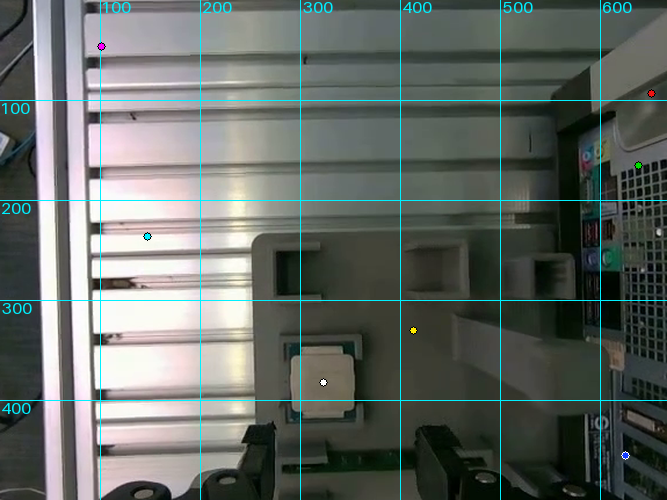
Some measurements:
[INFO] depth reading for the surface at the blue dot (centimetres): 30
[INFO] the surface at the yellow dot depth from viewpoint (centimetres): 32
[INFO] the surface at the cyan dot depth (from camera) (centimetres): 32
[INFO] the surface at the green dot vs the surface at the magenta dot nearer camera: surface at the green dot
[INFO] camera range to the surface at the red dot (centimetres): 26
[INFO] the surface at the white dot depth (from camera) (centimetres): 30
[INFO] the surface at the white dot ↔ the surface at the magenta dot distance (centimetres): 28
